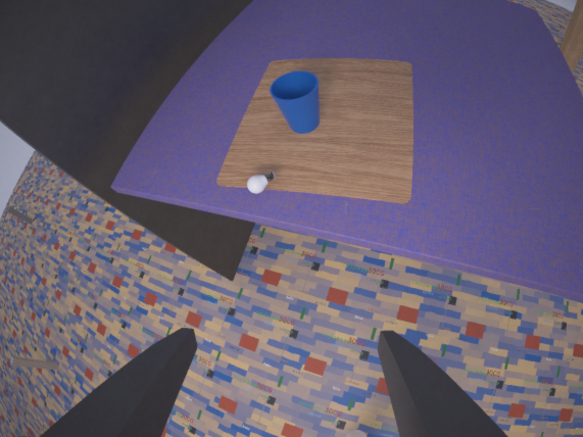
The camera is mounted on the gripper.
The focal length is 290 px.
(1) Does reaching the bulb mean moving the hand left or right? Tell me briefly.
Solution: Confirmed: left.
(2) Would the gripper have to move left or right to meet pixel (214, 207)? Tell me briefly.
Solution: Confirmed: left.
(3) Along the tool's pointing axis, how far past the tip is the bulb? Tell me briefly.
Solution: Estimated 12.5in.
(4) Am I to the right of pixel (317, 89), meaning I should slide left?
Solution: Nope
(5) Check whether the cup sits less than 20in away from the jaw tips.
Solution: Yep
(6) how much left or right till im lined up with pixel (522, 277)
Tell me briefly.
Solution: Estimate: 12.0in to the right.
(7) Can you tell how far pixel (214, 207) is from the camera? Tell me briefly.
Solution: Around 17.8in.
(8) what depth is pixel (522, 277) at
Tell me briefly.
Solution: 12.4in.
